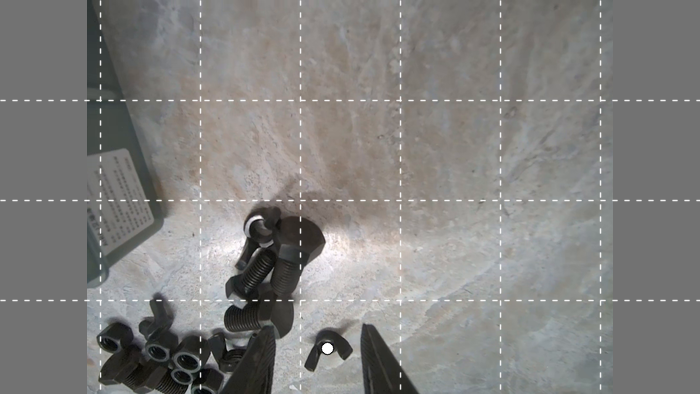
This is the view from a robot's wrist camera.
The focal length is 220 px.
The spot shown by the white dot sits 3 inches from the gripper's fingertips.
